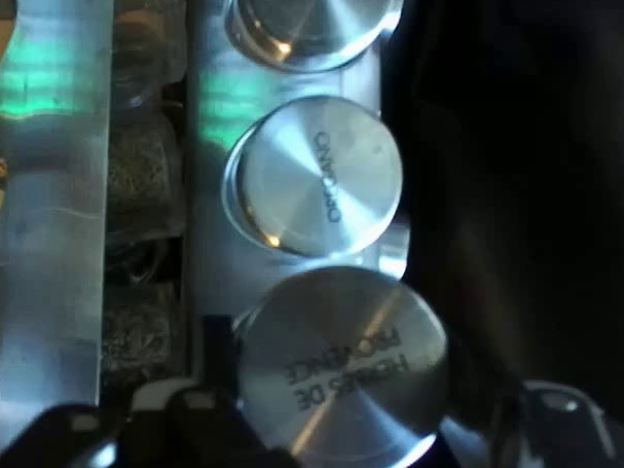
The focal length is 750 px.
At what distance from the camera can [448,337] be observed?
16.2cm

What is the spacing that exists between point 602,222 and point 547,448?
25.8 cm

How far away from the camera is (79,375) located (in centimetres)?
21.8

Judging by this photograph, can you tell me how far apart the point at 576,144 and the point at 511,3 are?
0.077 meters

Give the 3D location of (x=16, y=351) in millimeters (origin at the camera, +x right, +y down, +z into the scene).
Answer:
(-90, 36, 218)

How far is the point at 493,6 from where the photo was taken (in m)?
0.391

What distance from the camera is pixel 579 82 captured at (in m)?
0.357

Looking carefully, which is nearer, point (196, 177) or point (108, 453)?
point (108, 453)

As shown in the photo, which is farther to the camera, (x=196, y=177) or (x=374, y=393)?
(x=196, y=177)

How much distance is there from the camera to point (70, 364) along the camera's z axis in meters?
0.218

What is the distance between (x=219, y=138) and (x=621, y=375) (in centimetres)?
21.3

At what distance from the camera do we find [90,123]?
0.763ft

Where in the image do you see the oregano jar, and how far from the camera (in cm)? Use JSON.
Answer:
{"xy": [321, 176], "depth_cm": 21.0}

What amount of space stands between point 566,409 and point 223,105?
147 millimetres

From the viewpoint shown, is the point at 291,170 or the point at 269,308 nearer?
the point at 269,308

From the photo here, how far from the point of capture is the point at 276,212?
0.677ft

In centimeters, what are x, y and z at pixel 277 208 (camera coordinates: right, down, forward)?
(-1.0, -0.7, 20.6)

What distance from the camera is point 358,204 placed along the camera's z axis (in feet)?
0.693
